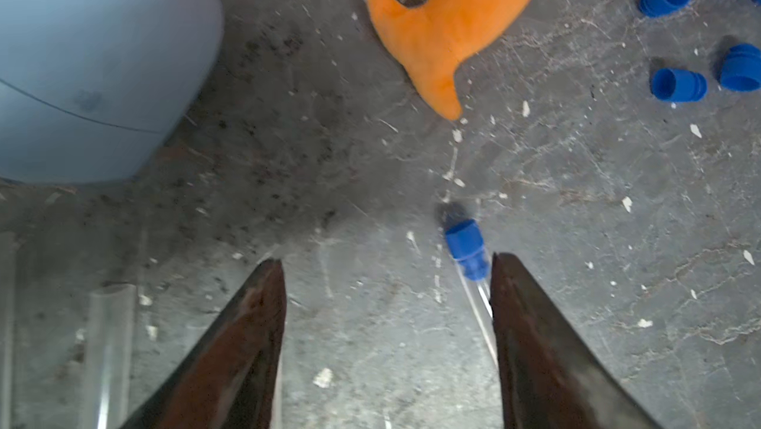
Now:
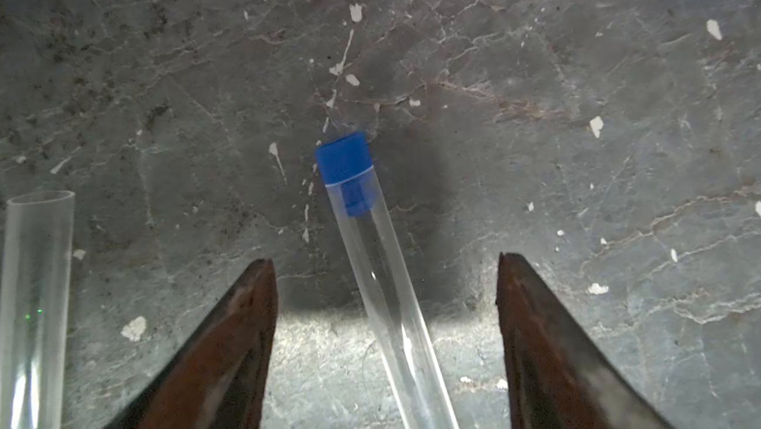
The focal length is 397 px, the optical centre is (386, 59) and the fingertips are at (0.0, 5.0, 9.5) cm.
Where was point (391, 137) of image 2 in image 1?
[489, 222]
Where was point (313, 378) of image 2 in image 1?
[453, 407]
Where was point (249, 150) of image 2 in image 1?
[394, 238]
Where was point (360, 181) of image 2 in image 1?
[478, 255]
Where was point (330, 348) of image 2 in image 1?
[462, 382]
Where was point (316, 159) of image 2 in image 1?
[440, 241]
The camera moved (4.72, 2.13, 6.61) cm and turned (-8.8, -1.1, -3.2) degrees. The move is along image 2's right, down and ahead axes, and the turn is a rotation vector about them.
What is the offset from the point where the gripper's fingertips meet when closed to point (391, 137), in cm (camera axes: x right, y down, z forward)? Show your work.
Match in image 1: (489, 222)
Lens distortion: small
With the camera's turn undone = (489, 222) rotated by (8.8, 1.1, 3.2) degrees = (485, 160)
Parallax in x = 485 - 391 = 94 px
Pixels from centre = 485 - 386 = 99 px
Depth = (focal length · move right - pixels from centre · move ahead) / parallax = (397 · 4.72 - 99 · 6.61) / 94 = (1873.84 - 654.39) / 94 = 1219.45 / 94 = 13.0 cm
Right of the camera ≈ 0.2 cm
Down from the camera ≈ 2.4 cm
Offset = (right, down, depth) - fingertips = (0.2, 2.4, 13.0) - (0.0, 5.0, 9.5) = (0.2, -2.6, 3.5) cm
Between the fingers? no
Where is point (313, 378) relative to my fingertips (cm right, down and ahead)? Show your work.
Match in image 1: (453, 407)
Lens distortion: small
With the camera's turn undone = (453, 407) rotated by (8.8, 1.1, 3.2) degrees = (437, 315)
Parallax in x = 437 - 313 = 124 px
Pixels from centre = 437 - 386 = 51 px
Depth = (focal length · move right - pixels from centre · move ahead) / parallax = (397 · 4.72 - 51 · 6.61) / 124 = (1873.84 - 337.11) / 124 = 1536.73 / 124 = 12.4 cm
Right of the camera ≈ -2.3 cm
Down from the camera ≈ 9.4 cm
Offset = (right, down, depth) - fingertips = (-2.3, 9.4, 12.4) - (0.0, 5.0, 9.5) = (-2.3, 4.4, 2.9) cm
Between the fingers? no
